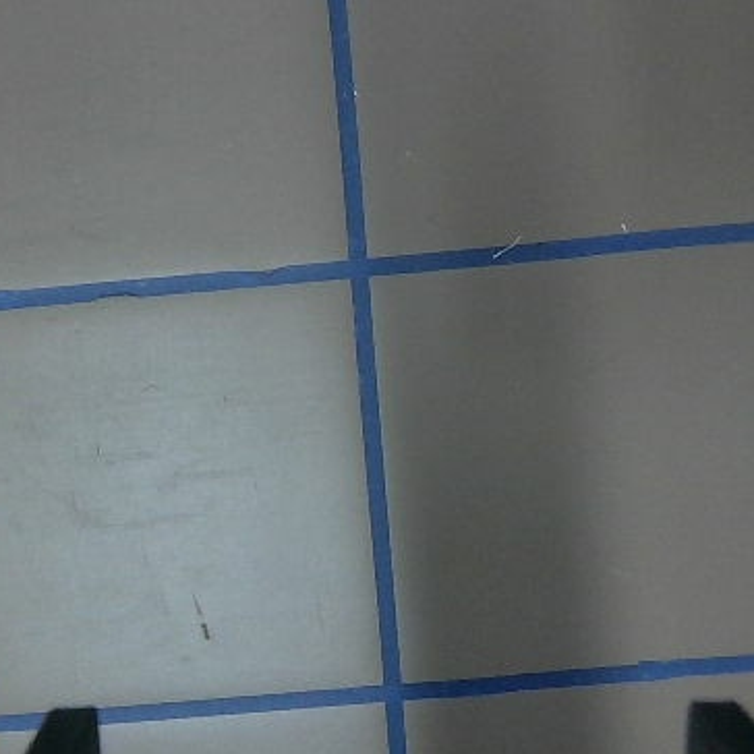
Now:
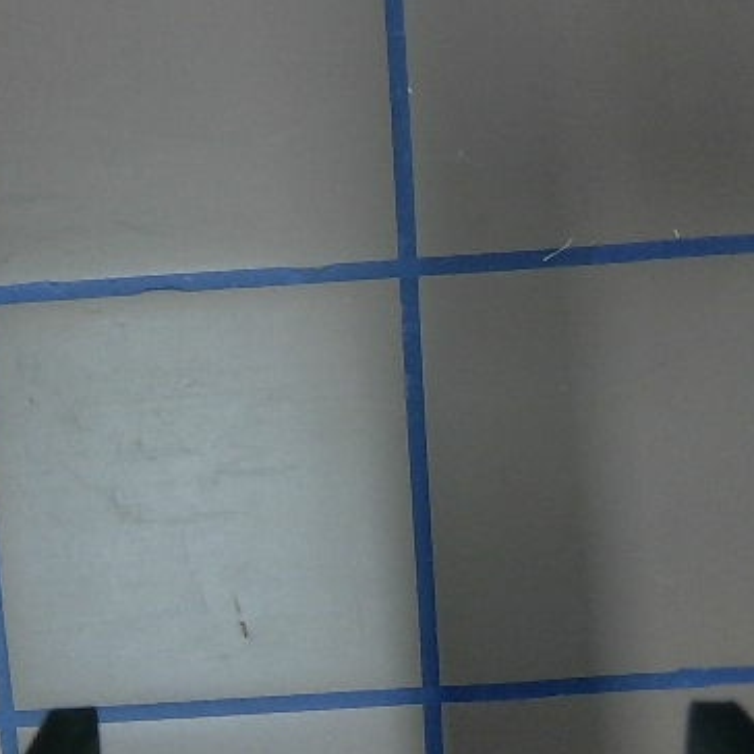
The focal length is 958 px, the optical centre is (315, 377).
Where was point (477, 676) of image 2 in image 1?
[439, 673]
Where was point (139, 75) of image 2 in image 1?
[88, 85]
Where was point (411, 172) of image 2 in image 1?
[359, 174]
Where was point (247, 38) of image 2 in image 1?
[193, 45]
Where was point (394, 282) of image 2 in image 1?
[345, 283]
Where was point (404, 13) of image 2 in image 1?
[348, 17]
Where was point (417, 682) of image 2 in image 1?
[379, 680]
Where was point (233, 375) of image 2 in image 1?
[188, 379]
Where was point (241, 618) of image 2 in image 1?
[202, 620]
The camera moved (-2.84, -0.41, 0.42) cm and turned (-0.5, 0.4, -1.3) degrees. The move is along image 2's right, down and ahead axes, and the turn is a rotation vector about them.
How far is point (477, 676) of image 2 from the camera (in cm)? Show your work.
Same point in image 1: (439, 673)
Lens distortion: small
Without the rotation = (439, 673) rotated by (0.5, -0.4, 1.3) degrees = (425, 666)
Shift in x = 425 − 477 = -52 px
Pixels from centre = 425 − 315 = 110 px
Depth = (focal length × move right − pixels from centre × move ahead) / shift = (958 × (-2.84) − 110 × 0.42) / (-52) = (-2720.72 − 46.2) / (-52) = -2766.92 / (-52) = 53.2 cm
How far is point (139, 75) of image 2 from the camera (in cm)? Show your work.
Same point in image 1: (88, 85)
Lens distortion: small
Without the rotation = (88, 85) rotated by (0.5, -0.4, 1.3) degrees = (87, 70)
Shift in x = 87 − 139 = -52 px
Pixels from centre = 87 − 315 = -228 px
Depth = (focal length × move right − pixels from centre × move ahead) / shift = (958 × (-2.84) − (-228) × 0.42) / (-52) = (-2720.72 − (-95.76)) / (-52) = -2624.96 / (-52) = 50.5 cm
